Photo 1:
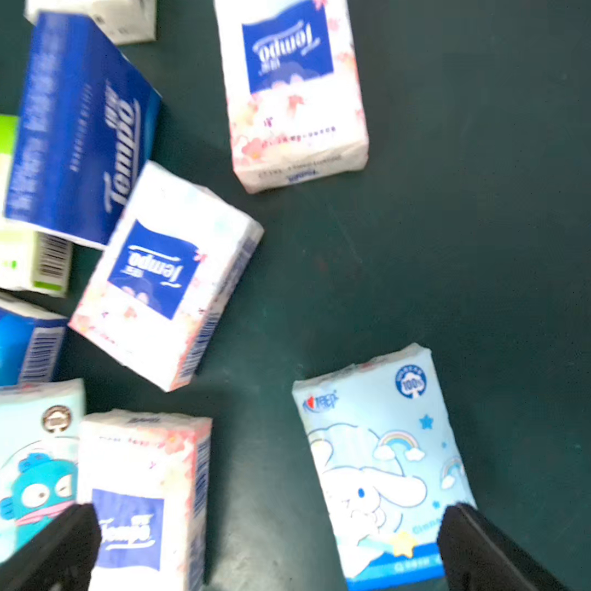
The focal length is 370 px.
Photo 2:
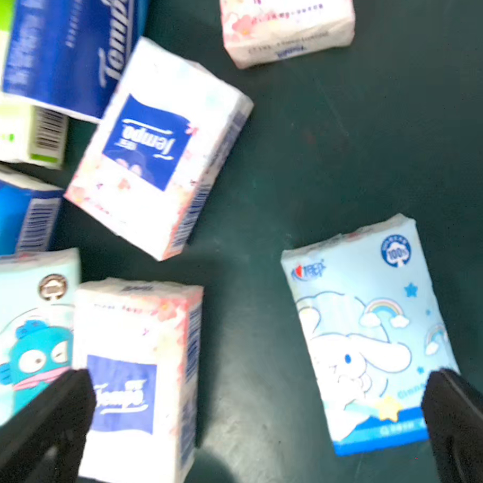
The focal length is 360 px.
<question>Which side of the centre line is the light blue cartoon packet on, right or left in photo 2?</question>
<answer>right</answer>
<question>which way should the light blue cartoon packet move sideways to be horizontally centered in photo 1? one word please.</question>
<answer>left</answer>
